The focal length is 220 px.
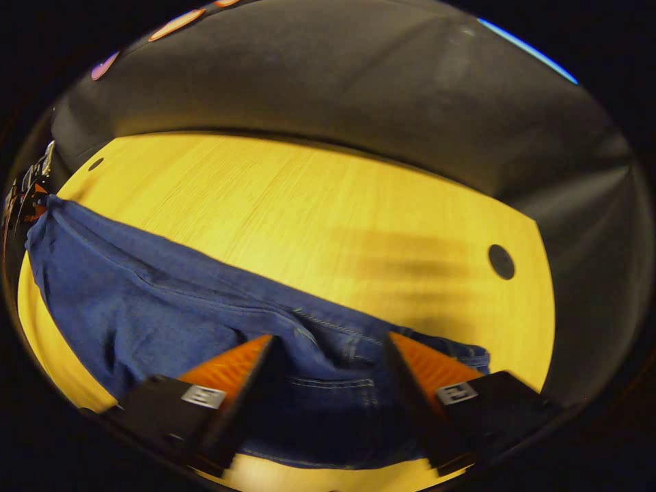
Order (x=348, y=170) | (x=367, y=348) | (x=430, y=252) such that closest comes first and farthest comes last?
1. (x=367, y=348)
2. (x=430, y=252)
3. (x=348, y=170)

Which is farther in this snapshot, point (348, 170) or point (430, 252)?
point (348, 170)

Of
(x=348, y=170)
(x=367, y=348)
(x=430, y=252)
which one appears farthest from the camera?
(x=348, y=170)

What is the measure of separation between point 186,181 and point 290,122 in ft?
0.586

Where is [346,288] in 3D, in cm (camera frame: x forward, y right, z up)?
(18.0, 1.6, -4.0)

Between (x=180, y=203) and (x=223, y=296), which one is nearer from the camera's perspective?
(x=223, y=296)

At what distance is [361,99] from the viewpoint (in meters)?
0.220

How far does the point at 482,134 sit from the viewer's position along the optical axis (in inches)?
8.19

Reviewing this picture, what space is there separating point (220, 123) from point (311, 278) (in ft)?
1.100

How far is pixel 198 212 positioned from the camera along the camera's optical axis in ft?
0.703

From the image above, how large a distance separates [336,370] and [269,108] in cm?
36.5

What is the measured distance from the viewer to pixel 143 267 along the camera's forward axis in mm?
161

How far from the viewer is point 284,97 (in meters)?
0.232

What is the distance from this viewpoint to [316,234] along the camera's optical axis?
206mm

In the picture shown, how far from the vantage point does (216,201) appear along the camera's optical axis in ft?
0.730

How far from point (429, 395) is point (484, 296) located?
0.553 ft

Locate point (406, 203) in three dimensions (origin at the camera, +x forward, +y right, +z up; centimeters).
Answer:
(23.5, 9.0, 5.6)

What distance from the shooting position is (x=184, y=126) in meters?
0.286

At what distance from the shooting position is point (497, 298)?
0.178m

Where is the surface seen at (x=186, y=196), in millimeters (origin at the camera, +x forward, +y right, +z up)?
(226, -177, 72)

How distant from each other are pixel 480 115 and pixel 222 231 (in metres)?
0.355

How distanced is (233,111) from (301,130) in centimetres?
12.1

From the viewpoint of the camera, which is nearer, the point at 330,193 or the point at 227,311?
the point at 227,311
